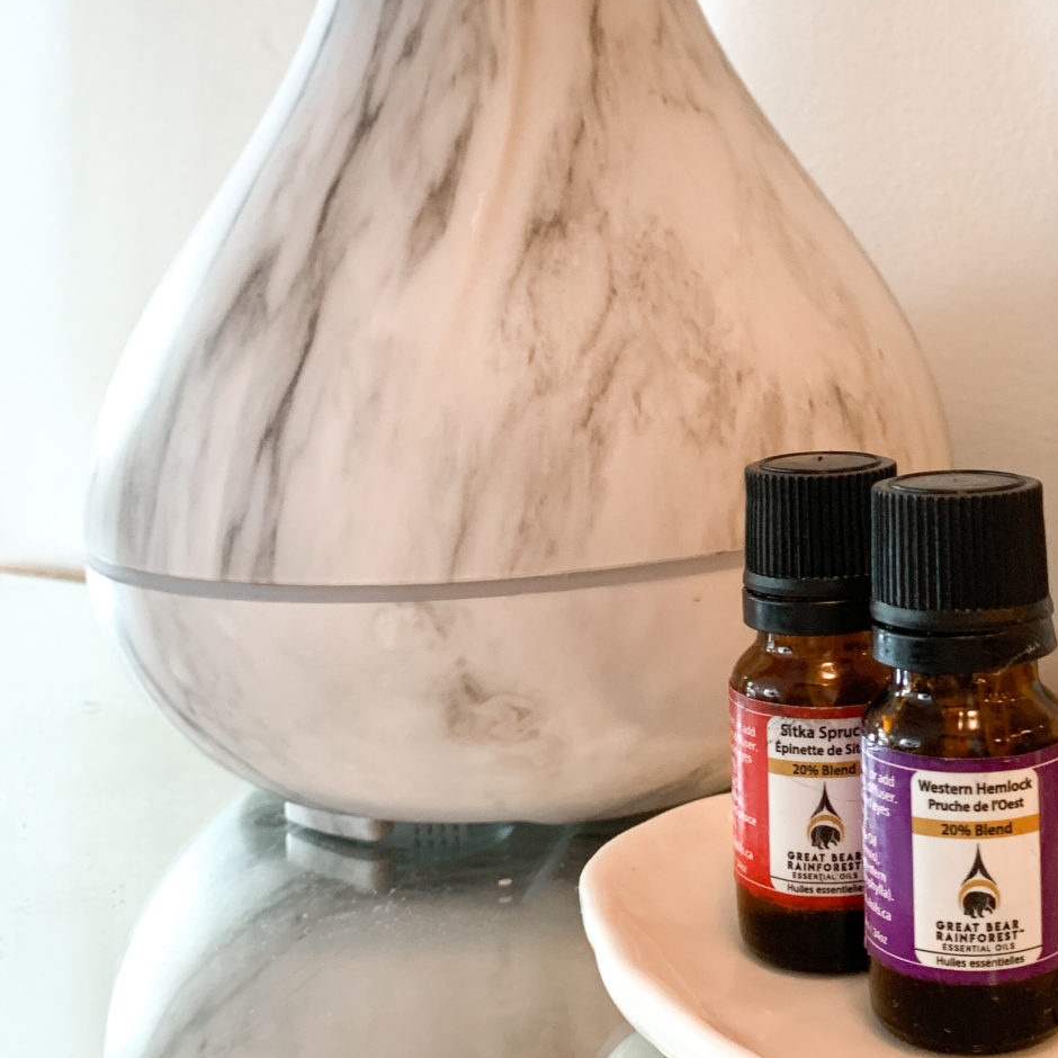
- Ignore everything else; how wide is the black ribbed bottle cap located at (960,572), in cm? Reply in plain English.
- To grasp the black ribbed bottle cap located at (960,572), the gripper must open about 2.0cm.
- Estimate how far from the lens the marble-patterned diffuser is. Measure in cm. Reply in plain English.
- The marble-patterned diffuser sits 35.9cm from the camera.
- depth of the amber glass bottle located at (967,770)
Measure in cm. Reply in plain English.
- From the lens, the amber glass bottle located at (967,770) is about 28.4cm away.
